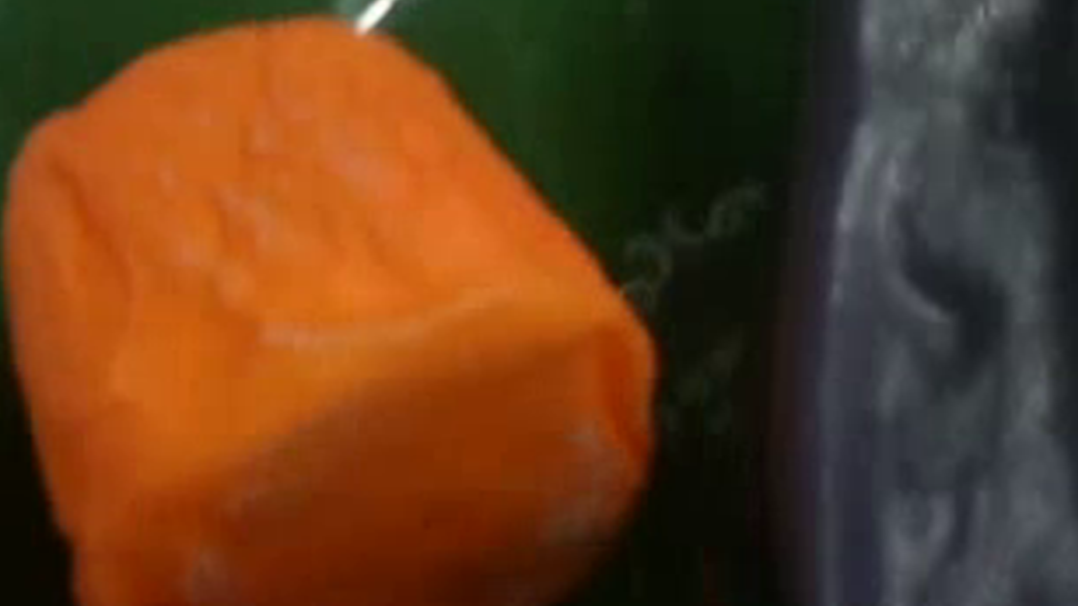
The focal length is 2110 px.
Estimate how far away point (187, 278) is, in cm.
18.7
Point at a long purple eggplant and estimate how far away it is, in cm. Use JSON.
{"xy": [978, 474], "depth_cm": 16.1}
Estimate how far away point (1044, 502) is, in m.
0.16
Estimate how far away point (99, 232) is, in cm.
19.3
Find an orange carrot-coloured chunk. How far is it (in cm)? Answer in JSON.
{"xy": [337, 387], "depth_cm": 18.1}
